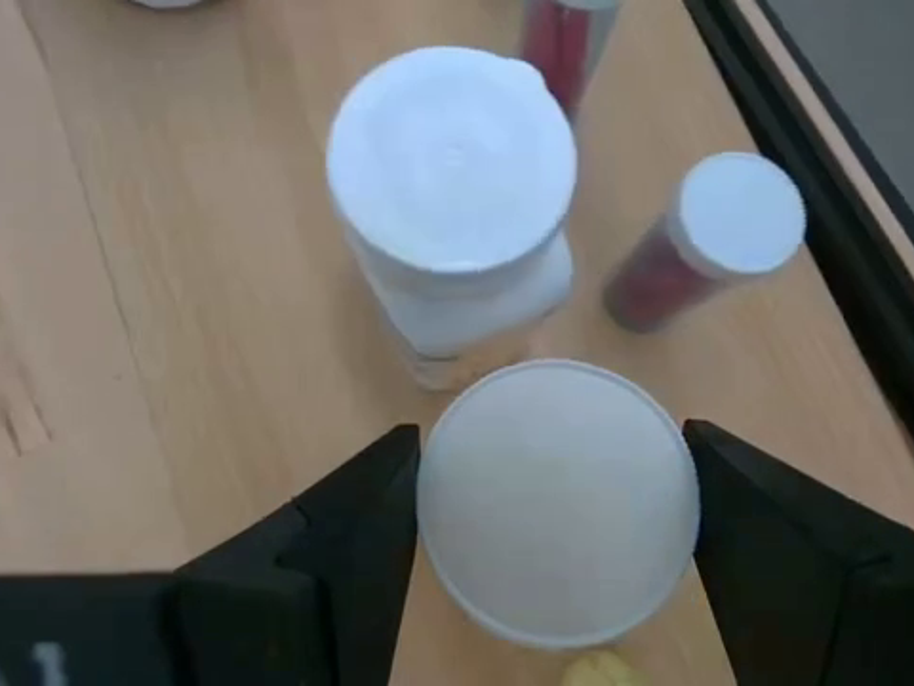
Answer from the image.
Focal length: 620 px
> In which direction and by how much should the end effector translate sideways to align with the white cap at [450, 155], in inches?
Left by 0.6 in.
